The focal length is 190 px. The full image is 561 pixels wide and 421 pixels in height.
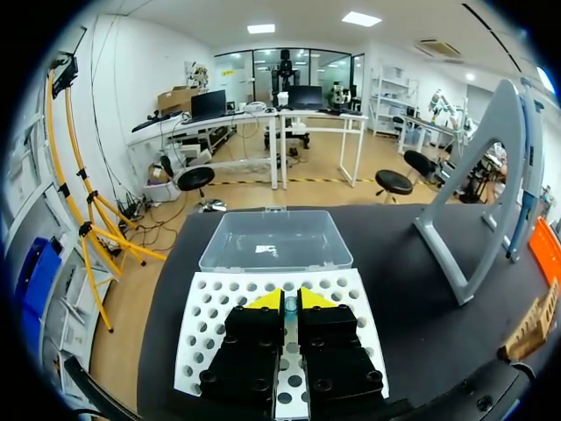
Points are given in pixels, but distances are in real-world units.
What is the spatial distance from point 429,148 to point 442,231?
487.0cm

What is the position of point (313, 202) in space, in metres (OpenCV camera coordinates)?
(0.211, -0.155, 1.649)

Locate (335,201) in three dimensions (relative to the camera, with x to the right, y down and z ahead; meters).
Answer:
(0.414, -0.166, 1.655)

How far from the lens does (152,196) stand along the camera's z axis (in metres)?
1.612

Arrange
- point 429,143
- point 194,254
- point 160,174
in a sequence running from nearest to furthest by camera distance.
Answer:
point 194,254 < point 160,174 < point 429,143

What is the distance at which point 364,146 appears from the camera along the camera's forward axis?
2967 mm

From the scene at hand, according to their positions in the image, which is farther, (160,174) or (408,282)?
(160,174)

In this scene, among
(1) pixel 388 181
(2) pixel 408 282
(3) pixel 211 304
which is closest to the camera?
(3) pixel 211 304

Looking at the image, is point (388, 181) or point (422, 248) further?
point (388, 181)

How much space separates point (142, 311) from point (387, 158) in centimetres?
346.5

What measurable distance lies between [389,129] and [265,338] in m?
4.792

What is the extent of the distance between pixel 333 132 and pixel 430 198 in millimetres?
2527

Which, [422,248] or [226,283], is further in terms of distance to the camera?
[422,248]

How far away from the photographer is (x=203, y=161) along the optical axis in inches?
90.62

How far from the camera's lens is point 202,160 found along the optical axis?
2280 millimetres

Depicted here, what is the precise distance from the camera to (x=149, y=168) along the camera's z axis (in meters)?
1.448

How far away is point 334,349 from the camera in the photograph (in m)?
0.063

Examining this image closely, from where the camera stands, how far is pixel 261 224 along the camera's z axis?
0.232 meters

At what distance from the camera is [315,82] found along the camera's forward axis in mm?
4291

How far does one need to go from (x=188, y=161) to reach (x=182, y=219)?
1.180 m

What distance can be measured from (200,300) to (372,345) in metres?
0.121

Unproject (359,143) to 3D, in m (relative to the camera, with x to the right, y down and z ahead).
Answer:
(0.651, -0.708, 1.543)

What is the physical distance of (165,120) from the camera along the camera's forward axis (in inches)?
47.57
